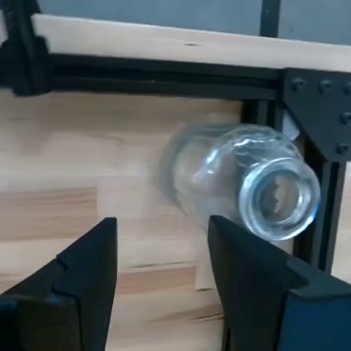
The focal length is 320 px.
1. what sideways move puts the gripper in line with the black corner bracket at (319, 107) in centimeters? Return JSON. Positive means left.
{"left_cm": -11.4}
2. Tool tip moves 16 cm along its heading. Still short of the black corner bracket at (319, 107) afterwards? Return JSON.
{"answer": false}
